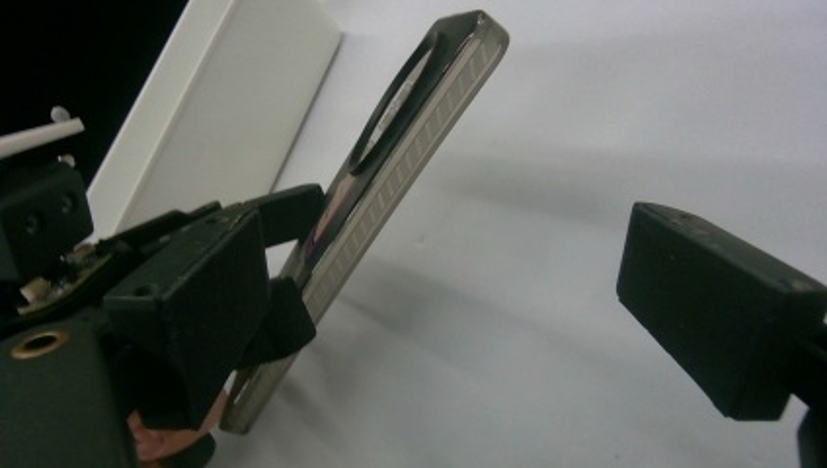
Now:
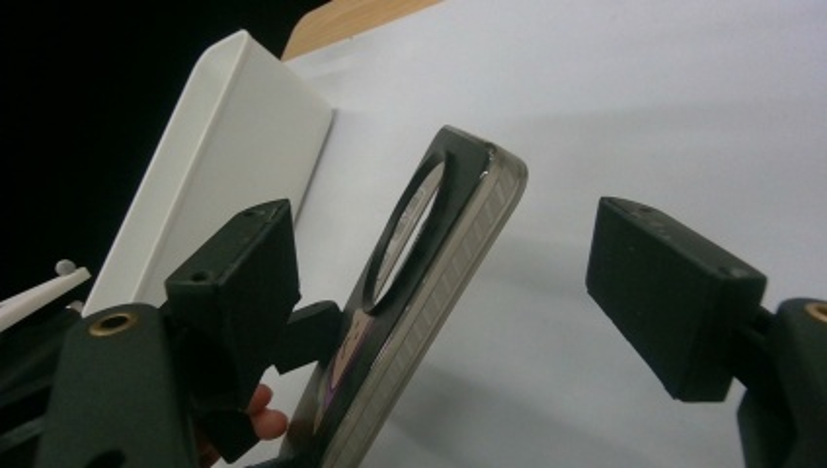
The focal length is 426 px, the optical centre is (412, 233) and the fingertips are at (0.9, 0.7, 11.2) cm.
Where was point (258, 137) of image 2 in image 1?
[265, 49]
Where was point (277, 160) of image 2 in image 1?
[282, 77]
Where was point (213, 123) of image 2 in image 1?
[223, 28]
